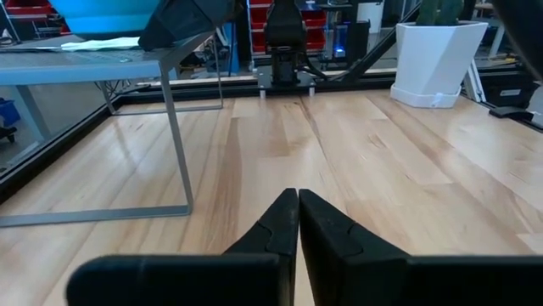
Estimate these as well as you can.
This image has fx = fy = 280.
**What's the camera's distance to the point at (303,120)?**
Around 48.1 centimetres

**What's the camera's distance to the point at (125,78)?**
Around 21.4 centimetres

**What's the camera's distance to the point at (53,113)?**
Around 259.6 centimetres

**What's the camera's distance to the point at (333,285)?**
Around 6.6 centimetres

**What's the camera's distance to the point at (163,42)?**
Around 24.5 centimetres

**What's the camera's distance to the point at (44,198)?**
Around 31.7 centimetres

